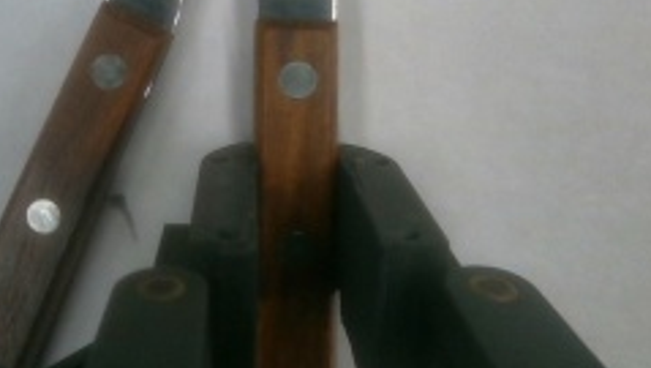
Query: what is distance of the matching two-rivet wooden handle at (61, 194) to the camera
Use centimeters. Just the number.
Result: 9.7
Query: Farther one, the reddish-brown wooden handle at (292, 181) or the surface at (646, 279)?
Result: surface at (646, 279)
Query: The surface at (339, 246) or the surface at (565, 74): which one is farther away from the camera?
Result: surface at (565, 74)
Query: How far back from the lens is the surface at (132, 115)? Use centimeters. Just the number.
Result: 9.9
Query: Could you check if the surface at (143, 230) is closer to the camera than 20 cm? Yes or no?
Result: Yes.
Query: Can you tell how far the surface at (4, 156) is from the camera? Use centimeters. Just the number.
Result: 10.3
